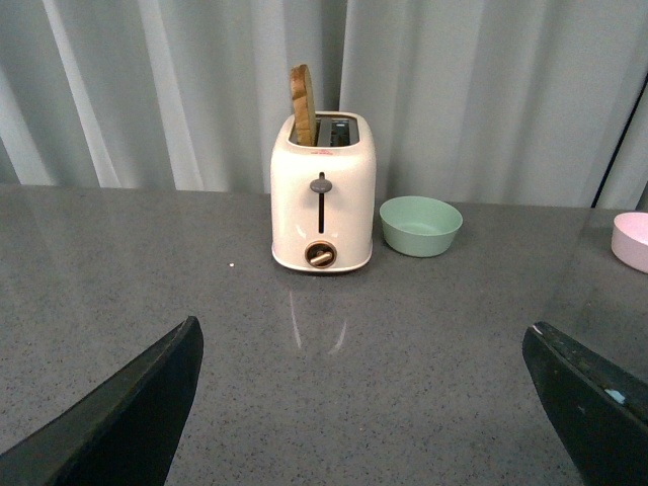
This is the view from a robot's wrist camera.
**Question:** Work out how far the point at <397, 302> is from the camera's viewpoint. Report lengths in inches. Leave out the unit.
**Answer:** 19.4

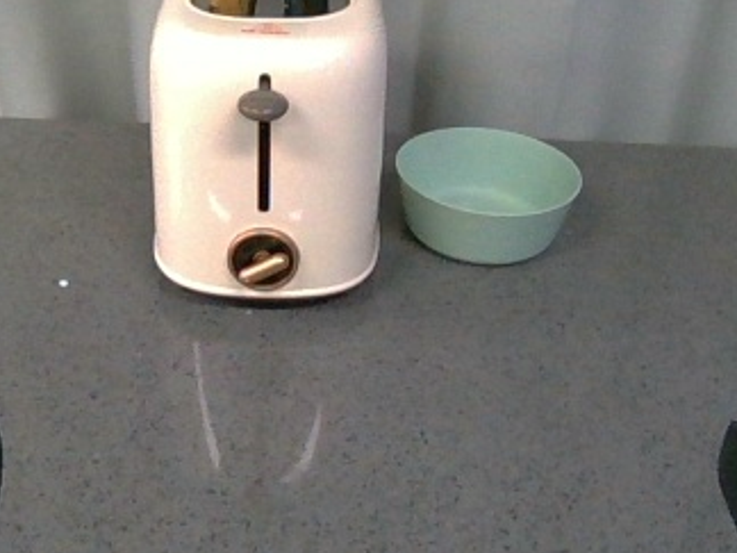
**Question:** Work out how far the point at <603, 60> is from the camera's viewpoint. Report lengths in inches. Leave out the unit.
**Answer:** 28.8

